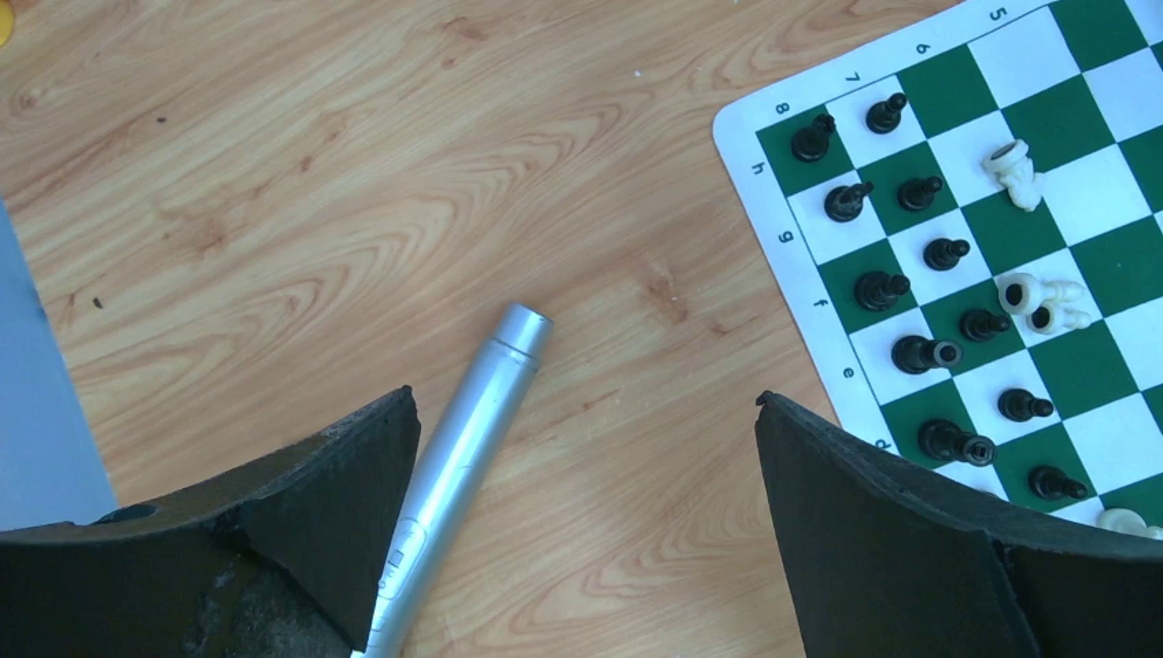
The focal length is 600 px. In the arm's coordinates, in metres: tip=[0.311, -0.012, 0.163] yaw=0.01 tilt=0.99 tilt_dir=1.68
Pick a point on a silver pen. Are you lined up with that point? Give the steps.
Silver pen: at (473, 424)
Where the gripper would land if it went straight down: (630, 397)
Offset right in the image ≈ -0.071 m
Offset up in the image ≈ -0.013 m
Image right, in the arm's axes = (cos(yaw), sin(yaw)) = (cos(0.01), sin(0.01)) = (1.000, 0.010)
Image up, in the arm's axes = (-sin(yaw), cos(yaw)) = (-0.010, 1.000)
Move = offset right × image right + offset up × image up = -0.071 × (1.000, 0.010) + (-0.013) × (-0.010, 1.000) = (-0.071, -0.014) m
New position = tip + move = (0.311, -0.012) + (-0.071, -0.014) = (0.240, -0.026) m
Length of the move = √((-0.071)² + (-0.014)²) = 0.072 m
Lined up (within 0.02 m)? 0.072 ≥ 0.02, so no
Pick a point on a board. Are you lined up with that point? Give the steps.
Board: at (1036, 71)
Where the gripper would land if it went straight down: (630, 397)
Offset right in the image ≈ 0.197 m
Offset up in the image ≈ 0.160 m
Image right, in the arm's axes = (cos(yaw), sin(yaw)) = (cos(0.01), sin(0.01)) = (1.000, 0.010)
Image up, in the arm's axes = (-sin(yaw), cos(yaw)) = (-0.010, 1.000)
Move = offset right × image right + offset up × image up = 0.197 × (1.000, 0.010) + 0.160 × (-0.010, 1.000) = (0.195, 0.162) m
New position = tip + move = (0.311, -0.012) + (0.195, 0.162) = (0.506, 0.150) m
Length of the move = √(0.195² + 0.162²) = 0.254 m
Lined up (within 0.02 m)? 0.254 ≥ 0.02, so no
